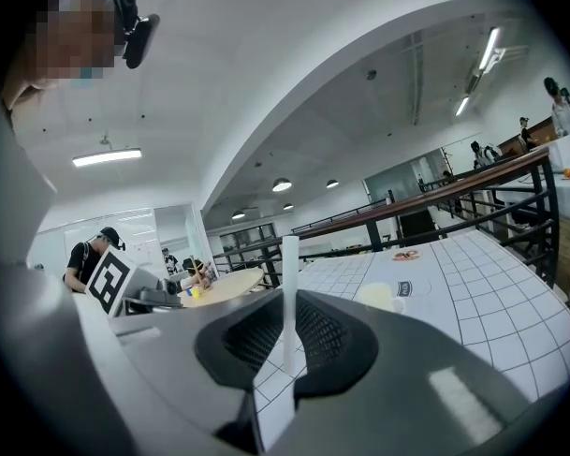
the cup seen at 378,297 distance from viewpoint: 26.6 centimetres.
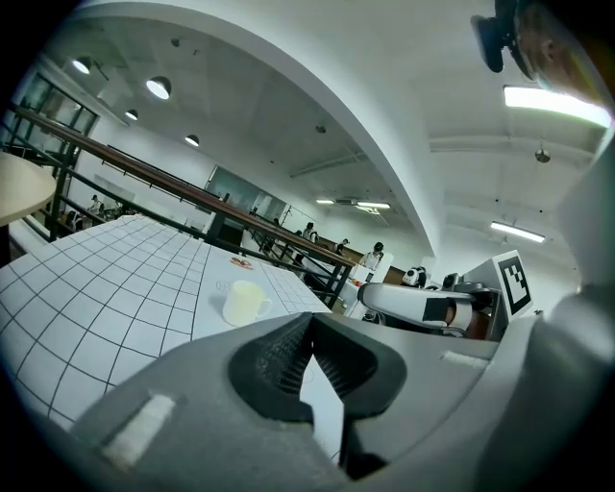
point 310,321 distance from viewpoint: 10.1 centimetres.
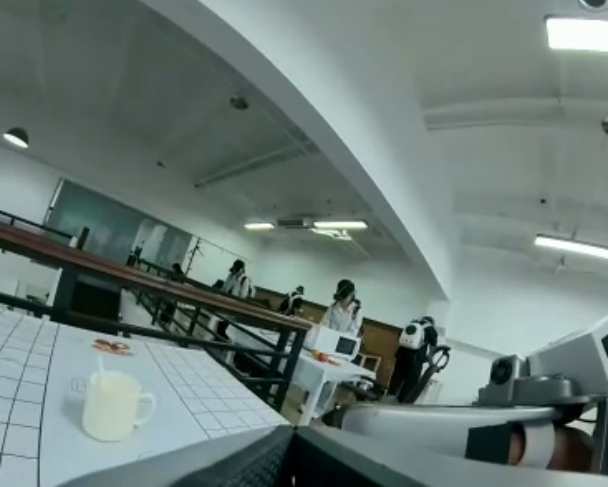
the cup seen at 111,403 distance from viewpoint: 25.3 centimetres.
